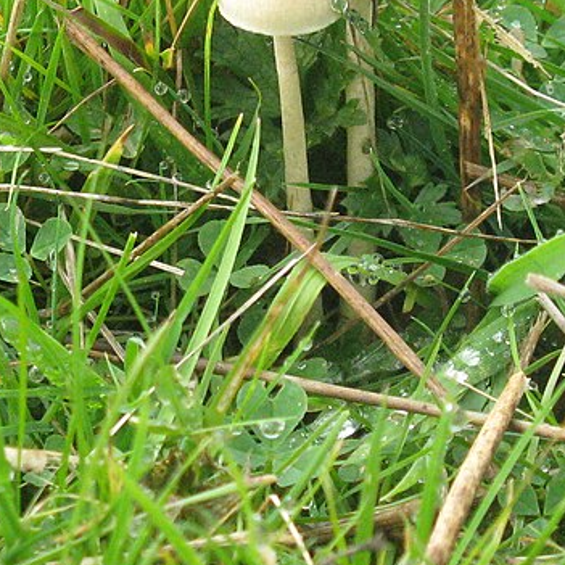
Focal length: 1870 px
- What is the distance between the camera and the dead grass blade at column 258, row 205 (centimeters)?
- Depth: 29.2 centimetres.
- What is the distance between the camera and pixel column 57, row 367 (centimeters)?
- Depth: 26.9 centimetres.
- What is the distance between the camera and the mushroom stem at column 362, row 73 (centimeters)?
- Depth: 29.9 centimetres.
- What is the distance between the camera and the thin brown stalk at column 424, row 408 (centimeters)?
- Depth: 27.1 centimetres.
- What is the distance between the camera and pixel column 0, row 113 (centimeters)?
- Depth: 30.5 centimetres.
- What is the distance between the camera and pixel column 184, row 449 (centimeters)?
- Depth: 25.7 centimetres.
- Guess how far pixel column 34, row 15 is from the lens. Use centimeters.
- I'd estimate 31.5 centimetres.
